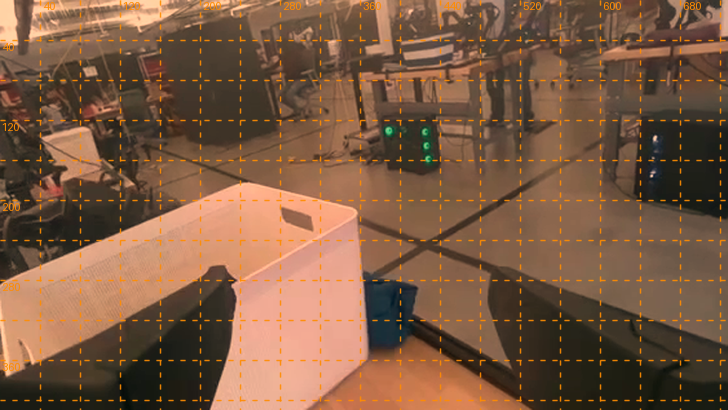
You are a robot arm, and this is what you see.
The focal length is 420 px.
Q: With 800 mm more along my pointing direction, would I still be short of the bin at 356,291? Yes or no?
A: no
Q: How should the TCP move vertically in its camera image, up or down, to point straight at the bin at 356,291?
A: down
